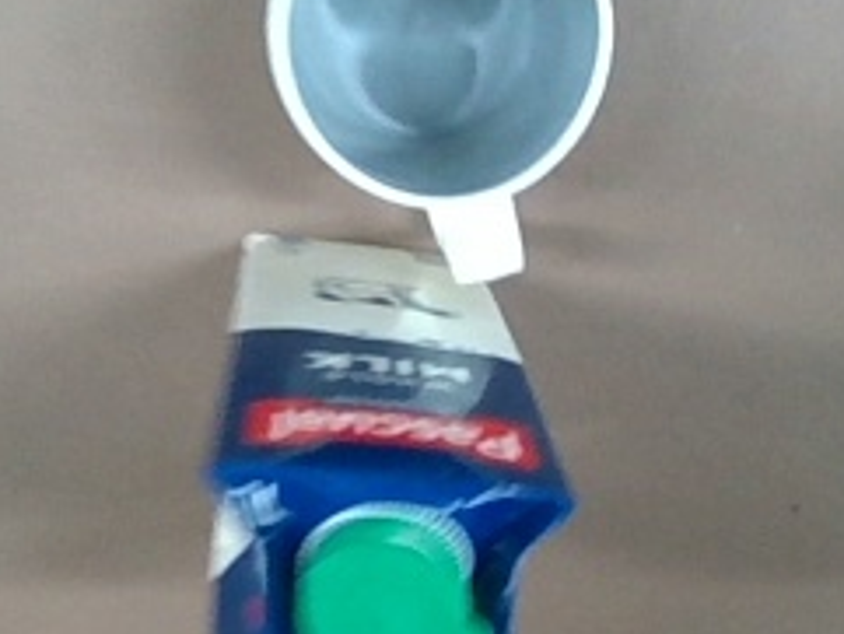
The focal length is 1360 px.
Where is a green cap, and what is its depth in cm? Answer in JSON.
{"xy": [393, 625], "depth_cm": 24.8}
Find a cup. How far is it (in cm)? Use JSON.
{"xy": [439, 12], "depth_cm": 40.1}
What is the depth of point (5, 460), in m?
0.444
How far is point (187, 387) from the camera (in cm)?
44.1
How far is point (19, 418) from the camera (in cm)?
44.1
